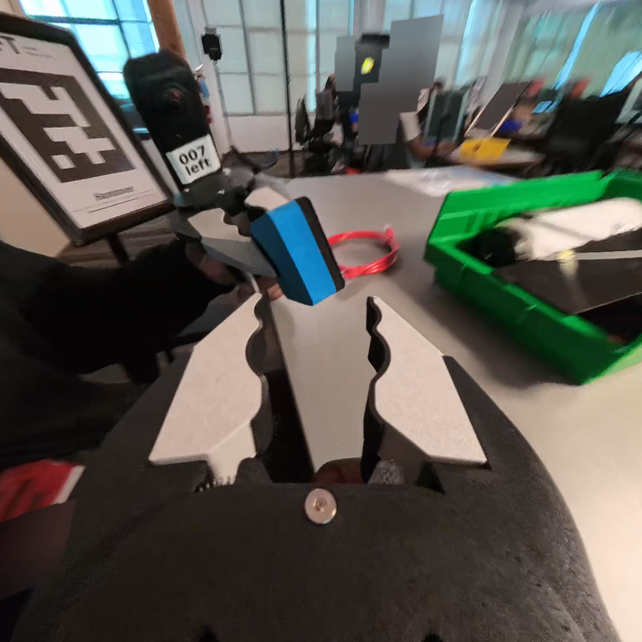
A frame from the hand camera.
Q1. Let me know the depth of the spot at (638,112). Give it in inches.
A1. 96 in

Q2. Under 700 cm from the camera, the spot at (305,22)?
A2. Yes

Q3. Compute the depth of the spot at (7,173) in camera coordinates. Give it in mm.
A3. 1958 mm

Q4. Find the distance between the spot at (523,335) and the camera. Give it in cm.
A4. 25 cm

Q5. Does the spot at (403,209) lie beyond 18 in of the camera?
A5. Yes

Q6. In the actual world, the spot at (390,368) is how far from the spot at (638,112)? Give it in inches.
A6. 164 in

